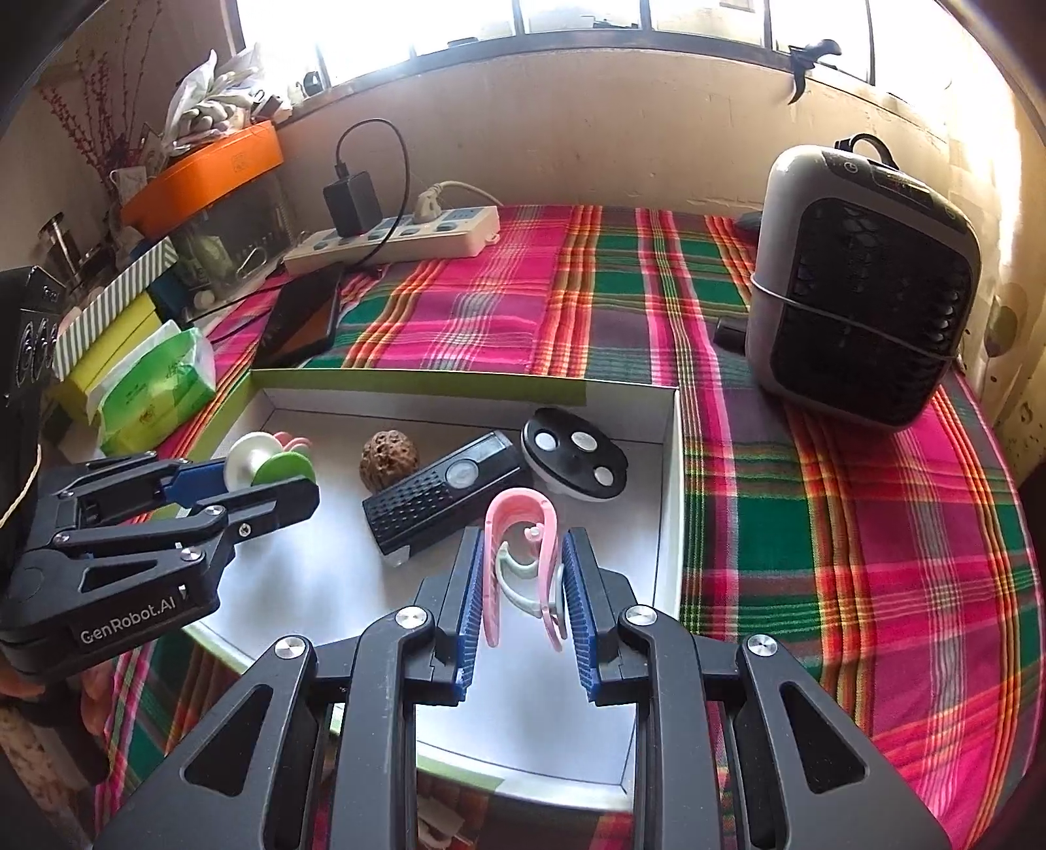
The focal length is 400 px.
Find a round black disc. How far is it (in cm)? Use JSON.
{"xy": [576, 455], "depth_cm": 15.3}
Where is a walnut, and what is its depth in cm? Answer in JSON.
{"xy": [391, 458], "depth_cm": 16.2}
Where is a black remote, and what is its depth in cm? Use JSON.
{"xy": [448, 501], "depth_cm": 14.6}
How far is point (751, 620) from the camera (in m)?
0.12
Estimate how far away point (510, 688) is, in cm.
11.9
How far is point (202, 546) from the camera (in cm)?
9.1
